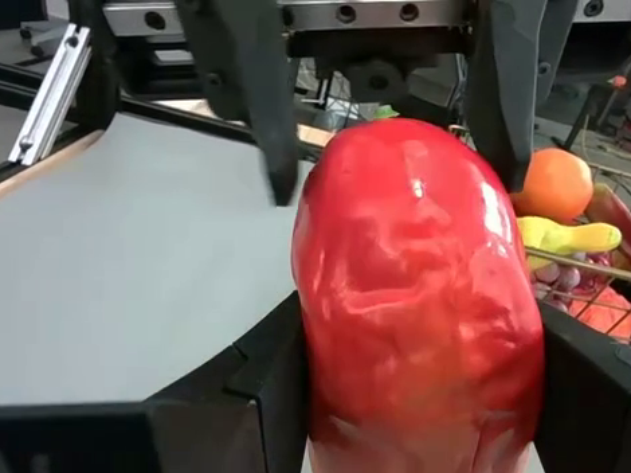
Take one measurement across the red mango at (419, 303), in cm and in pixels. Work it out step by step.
Actual size ≈ 4.3 cm
Opposite edges: (304, 315), (531, 293)
Size in the image = √((531 - 304)² + (315 - 293)²) = 228 px
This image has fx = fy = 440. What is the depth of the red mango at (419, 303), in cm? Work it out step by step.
Distance = focal length · actual size / size in the image = 440 · 4.3 / 228 = 8.3 cm
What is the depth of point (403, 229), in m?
0.077
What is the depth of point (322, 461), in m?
0.087
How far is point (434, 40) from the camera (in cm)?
14.2
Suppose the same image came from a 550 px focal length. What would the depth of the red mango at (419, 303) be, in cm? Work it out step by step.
Distance = focal length · actual size / size in the image = 550 · 4.3 / 228 = 10.4 cm
